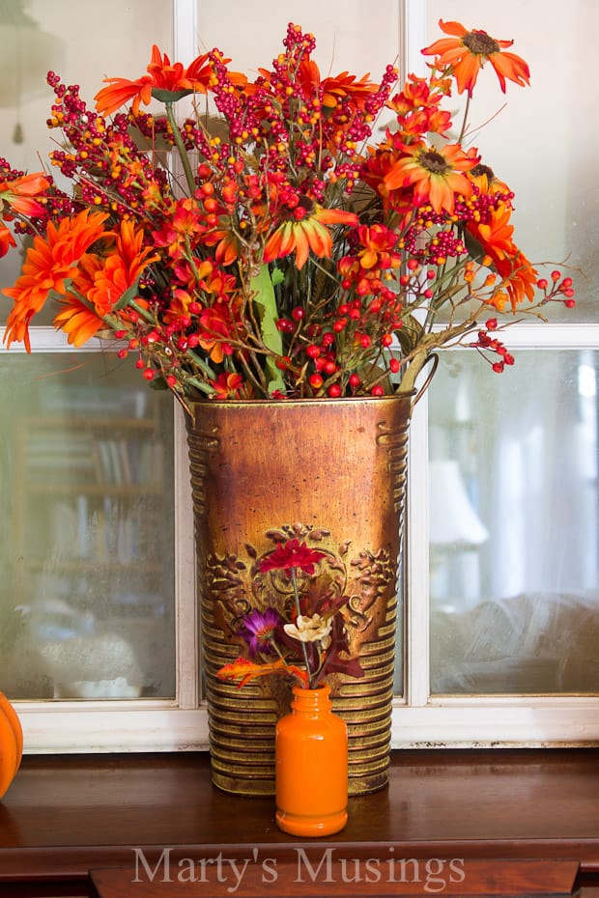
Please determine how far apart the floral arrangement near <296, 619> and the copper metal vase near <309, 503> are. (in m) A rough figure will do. Approximately 0.1 meters
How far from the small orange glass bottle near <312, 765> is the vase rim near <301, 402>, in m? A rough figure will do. Approximately 0.3 meters
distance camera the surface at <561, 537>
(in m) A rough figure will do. Approximately 1.5 meters
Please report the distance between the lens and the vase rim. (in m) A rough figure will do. Approximately 1.3 meters
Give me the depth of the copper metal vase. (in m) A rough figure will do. Approximately 1.3 meters
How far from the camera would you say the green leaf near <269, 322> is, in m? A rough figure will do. Approximately 1.3 meters
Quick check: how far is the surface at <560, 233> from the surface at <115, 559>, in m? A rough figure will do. Approximately 0.6 meters
